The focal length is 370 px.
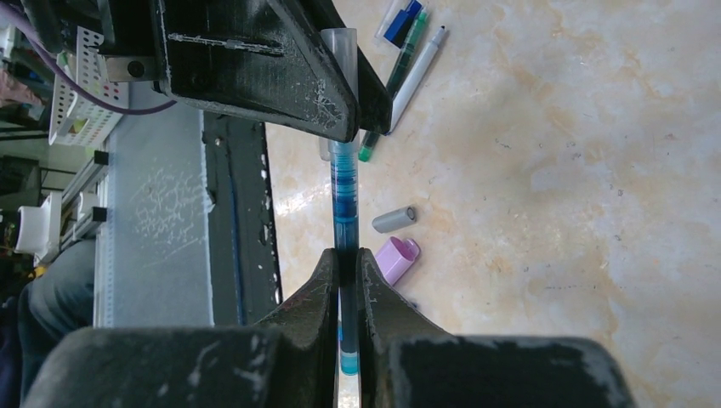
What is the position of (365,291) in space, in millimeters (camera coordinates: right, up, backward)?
(1, -23, -98)

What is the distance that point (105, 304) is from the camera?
66.2 centimetres

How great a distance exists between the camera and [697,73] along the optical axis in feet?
0.543

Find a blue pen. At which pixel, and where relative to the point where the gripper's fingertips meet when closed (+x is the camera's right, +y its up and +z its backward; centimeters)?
(345, 196), offset (-0.1, 2.4, 2.0)

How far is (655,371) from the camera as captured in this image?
16.5cm

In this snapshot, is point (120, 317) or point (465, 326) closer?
point (465, 326)

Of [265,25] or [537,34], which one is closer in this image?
[265,25]

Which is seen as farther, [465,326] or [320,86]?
[465,326]

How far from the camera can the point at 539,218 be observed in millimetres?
204

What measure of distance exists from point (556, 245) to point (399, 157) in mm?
122

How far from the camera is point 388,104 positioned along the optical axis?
12.4 cm

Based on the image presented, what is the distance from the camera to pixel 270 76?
12.6 cm

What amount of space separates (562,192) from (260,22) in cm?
17.0

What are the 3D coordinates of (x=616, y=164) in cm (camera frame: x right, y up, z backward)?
(12.8, 2.1, -18.3)

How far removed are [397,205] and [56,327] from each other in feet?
3.186

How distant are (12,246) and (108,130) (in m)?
0.439

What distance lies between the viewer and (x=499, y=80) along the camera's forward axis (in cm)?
22.7

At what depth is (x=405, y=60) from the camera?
0.885 ft
